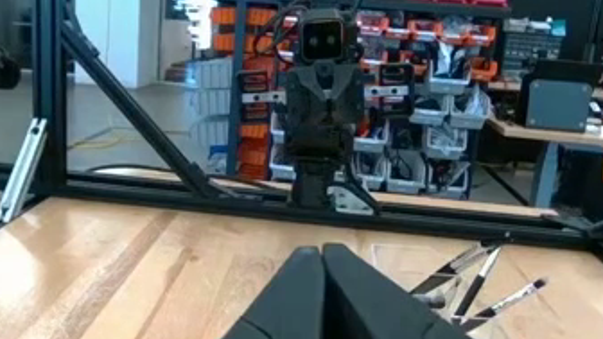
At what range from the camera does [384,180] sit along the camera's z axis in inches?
89.85

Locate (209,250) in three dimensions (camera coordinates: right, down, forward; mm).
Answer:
(-103, 89, 638)

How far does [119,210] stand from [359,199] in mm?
316

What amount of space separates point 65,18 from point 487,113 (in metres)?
1.752

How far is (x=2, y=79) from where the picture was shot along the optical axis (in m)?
0.738

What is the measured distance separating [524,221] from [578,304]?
0.216 meters

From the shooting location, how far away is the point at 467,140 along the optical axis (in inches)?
86.96

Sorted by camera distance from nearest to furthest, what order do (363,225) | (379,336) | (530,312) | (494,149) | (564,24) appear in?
1. (379,336)
2. (530,312)
3. (363,225)
4. (494,149)
5. (564,24)

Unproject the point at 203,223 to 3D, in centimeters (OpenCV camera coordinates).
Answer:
(-12.2, 6.7, 71.5)

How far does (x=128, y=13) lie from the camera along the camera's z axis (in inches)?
191.34

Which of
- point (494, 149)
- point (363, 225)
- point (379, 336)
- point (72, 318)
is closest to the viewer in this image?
point (379, 336)

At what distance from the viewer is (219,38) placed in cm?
272.1

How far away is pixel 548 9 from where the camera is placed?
4.173m

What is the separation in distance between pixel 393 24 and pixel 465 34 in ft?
0.852

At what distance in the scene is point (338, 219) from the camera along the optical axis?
2.470 ft

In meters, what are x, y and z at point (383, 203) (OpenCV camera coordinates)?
(0.111, 0.047, 0.819)

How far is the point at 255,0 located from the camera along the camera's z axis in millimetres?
2447

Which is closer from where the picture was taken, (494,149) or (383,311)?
(383,311)

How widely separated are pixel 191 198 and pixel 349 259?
67.9cm

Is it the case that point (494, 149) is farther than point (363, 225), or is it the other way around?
point (494, 149)

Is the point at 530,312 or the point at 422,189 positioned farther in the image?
the point at 422,189

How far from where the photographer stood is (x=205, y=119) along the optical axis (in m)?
2.809

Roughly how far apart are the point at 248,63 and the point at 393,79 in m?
0.669
